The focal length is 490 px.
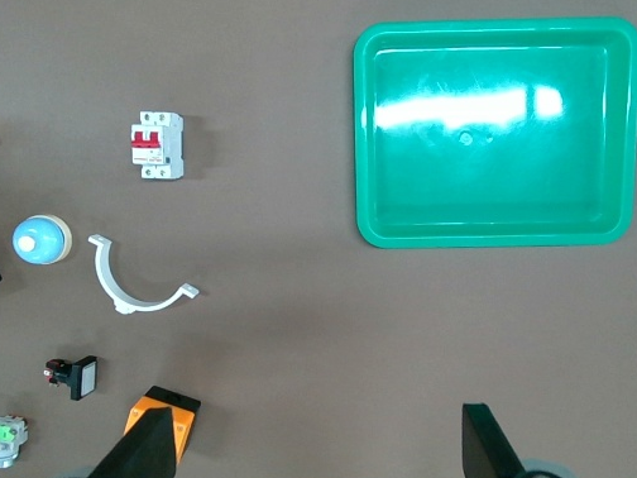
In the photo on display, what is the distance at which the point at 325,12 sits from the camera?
58.7 cm

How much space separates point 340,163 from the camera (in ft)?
2.010

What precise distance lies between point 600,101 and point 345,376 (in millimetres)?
475

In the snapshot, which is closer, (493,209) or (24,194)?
(493,209)

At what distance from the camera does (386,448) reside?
2.188 ft

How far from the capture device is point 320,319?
2.121 feet

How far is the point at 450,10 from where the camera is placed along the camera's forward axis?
0.573m

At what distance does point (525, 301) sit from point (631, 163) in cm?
21.0

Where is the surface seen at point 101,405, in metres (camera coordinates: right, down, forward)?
(-0.299, 0.230, 0.694)

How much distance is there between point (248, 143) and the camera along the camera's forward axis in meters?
0.620

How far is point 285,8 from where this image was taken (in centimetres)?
59.1

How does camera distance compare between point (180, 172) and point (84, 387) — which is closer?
point (180, 172)

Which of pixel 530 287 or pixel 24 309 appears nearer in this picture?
pixel 530 287

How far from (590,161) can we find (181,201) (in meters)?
0.518

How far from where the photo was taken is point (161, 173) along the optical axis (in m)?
0.589

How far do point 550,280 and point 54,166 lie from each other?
2.147 feet

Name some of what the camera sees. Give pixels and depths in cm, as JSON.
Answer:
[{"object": "table", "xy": [316, 463], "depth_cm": 67.9}]

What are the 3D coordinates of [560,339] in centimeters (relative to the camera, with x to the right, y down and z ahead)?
(31.8, 13.2, 62.1)
